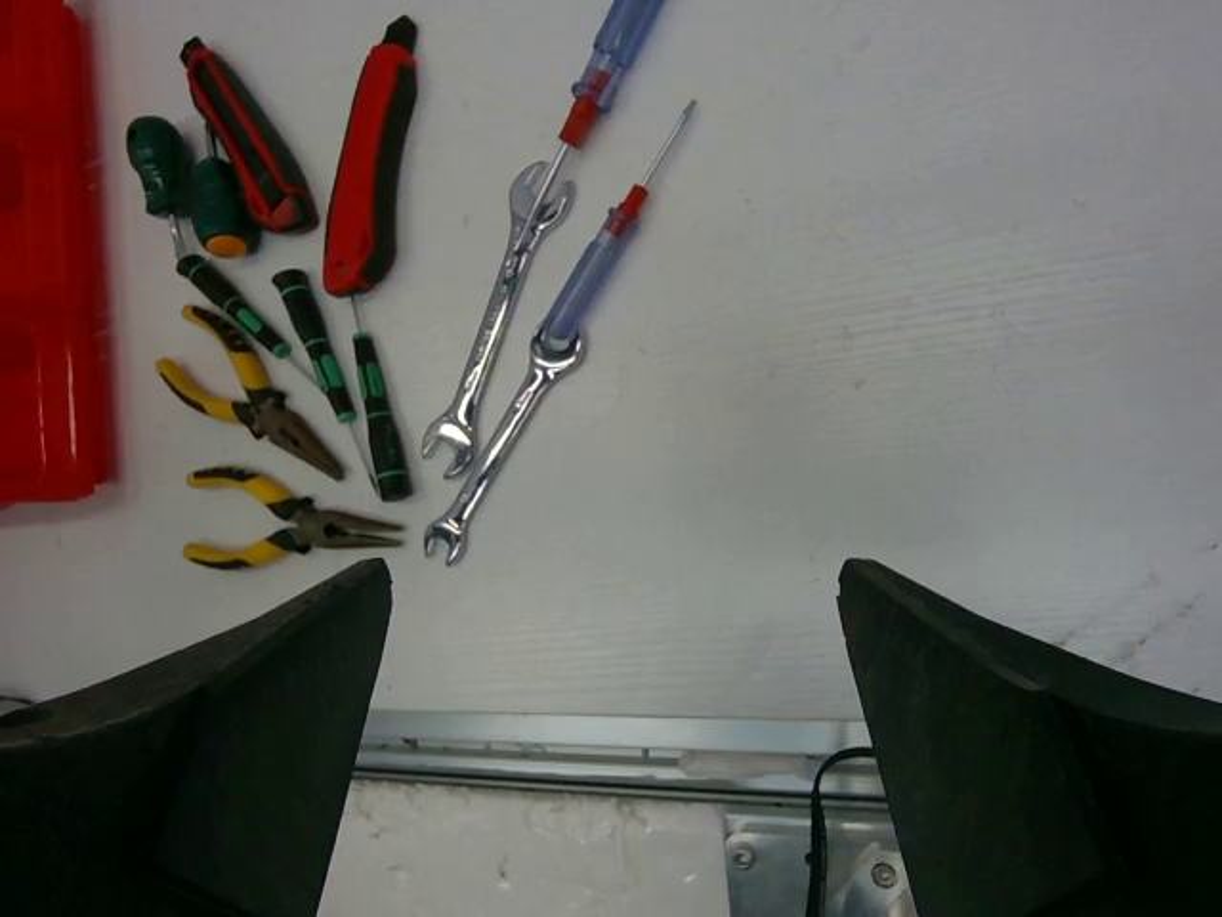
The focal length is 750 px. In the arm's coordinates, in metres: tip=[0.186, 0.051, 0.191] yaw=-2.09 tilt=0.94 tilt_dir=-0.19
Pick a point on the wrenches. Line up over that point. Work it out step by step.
Wrenches: pixel (493, 333)
Spot straight below the gripper: (798, 528)
Gap right in the picture ≈ -0.155 m
Gap up in the picture ≈ 0.100 m
Picture right, in the arm's axes = (cos(yaw), sin(yaw)) = (cos(-2.09), sin(-2.09)) = (-0.496, -0.868)
Picture up, in the arm's axes = (-sin(yaw), cos(yaw)) = (0.868, -0.496)
Move = gap right * picture right + gap up * picture up = -0.155 * (-0.496, -0.868) + 0.100 * (0.868, -0.496) = (0.164, 0.085) m
Target = tip + move = (0.186, 0.051) + (0.164, 0.085) = (0.350, 0.136) m
Distance to move = sqrt(0.164^2 + 0.085^2) = 0.185 m
Lined up before moving (within 0.02 m)? 0.185 >= 0.02, so no
